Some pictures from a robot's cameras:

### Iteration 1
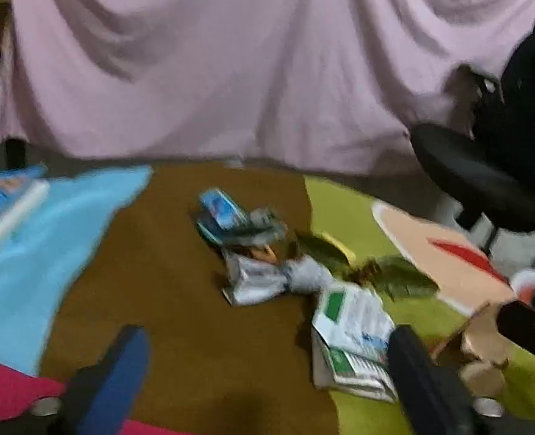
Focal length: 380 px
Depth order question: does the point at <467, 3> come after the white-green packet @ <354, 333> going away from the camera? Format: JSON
{"answer": true}

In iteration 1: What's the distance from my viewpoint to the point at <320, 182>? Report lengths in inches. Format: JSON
{"answer_in": 14.9}

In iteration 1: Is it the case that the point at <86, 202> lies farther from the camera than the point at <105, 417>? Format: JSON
{"answer": true}


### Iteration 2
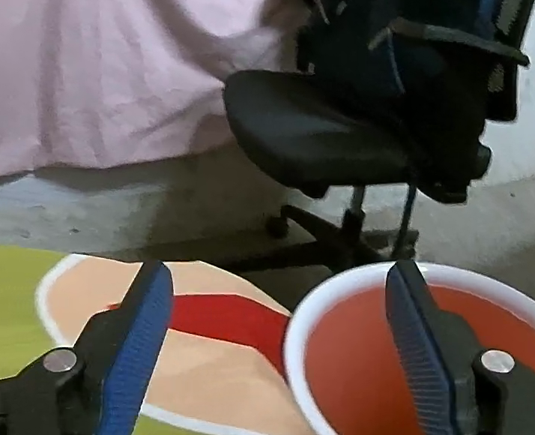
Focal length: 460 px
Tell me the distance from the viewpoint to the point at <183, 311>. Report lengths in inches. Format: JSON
{"answer_in": 12.5}

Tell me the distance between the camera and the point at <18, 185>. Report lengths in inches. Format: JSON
{"answer_in": 39.4}

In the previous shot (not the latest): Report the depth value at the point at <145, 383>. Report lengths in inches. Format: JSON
{"answer_in": 6.1}

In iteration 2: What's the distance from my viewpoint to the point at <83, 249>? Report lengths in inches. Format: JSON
{"answer_in": 45.9}

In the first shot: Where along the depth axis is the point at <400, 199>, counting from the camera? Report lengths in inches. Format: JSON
{"answer_in": 47.8}

